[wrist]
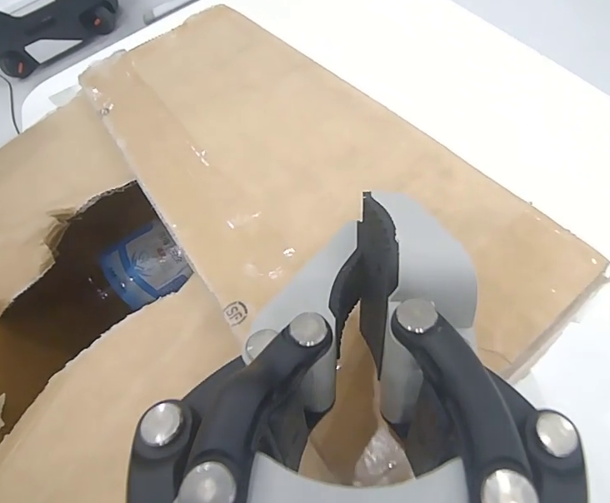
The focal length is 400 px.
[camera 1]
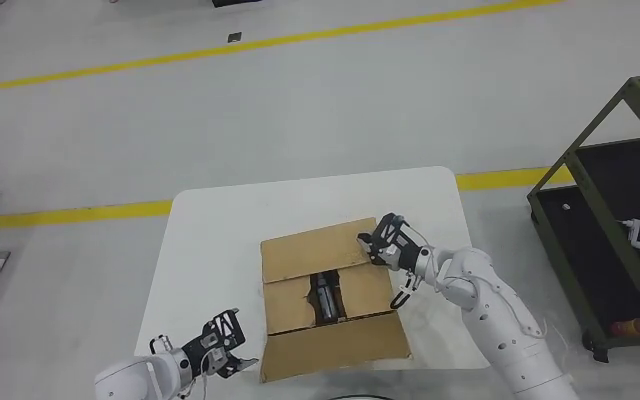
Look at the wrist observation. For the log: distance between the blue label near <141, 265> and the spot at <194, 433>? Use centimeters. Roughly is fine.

Approximately 26 cm.

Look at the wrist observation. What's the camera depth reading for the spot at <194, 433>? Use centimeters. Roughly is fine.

Approximately 8 cm.

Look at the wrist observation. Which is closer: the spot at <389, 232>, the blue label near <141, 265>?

The spot at <389, 232>.

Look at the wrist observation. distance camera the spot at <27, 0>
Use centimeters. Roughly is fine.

Approximately 173 cm.

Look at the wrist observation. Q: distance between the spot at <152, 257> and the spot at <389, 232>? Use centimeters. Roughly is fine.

Approximately 26 cm.

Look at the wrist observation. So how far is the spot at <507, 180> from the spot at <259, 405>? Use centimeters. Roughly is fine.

Approximately 33 cm.

